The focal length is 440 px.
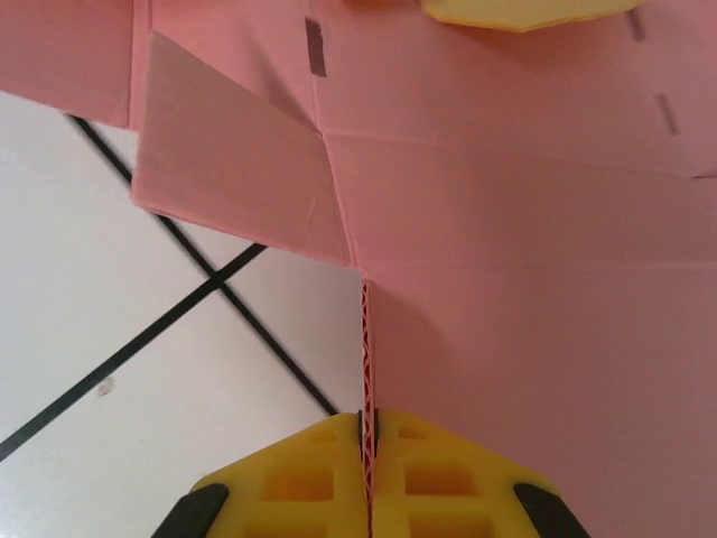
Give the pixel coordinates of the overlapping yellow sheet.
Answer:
(514,9)

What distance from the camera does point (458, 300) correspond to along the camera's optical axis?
0.145 metres

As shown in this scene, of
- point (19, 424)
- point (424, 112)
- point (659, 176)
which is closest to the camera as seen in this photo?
point (19, 424)

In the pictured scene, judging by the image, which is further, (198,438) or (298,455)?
(198,438)

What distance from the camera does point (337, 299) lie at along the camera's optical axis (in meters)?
0.153

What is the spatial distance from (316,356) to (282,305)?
0.021 metres

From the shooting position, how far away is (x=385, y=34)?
150 mm

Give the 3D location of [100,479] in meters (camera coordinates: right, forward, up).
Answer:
(-0.076, 0.129, -0.060)

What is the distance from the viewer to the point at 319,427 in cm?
8.1

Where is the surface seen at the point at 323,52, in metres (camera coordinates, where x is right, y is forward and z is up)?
(-0.011, 0.143, 0.072)

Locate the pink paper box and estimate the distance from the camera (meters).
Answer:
(504, 224), 0.154 meters

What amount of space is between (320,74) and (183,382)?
0.107 meters

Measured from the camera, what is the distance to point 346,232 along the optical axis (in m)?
0.142

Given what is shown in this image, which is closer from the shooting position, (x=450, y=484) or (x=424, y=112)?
(x=450, y=484)

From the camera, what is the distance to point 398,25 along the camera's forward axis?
0.495 feet

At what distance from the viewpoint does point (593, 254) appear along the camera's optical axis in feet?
0.530

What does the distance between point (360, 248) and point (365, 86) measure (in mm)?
54

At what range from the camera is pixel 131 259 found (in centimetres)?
13.2
